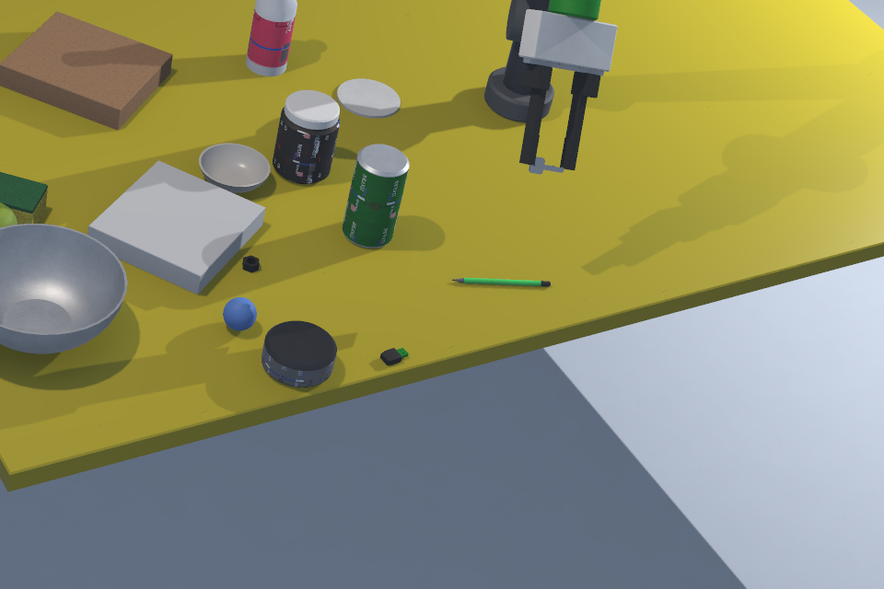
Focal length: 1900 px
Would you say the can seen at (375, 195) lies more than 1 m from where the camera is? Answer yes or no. yes
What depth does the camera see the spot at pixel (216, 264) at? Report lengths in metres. 2.30
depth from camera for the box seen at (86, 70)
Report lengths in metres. 2.53
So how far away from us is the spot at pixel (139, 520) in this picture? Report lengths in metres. 2.86
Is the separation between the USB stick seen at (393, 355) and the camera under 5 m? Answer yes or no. yes
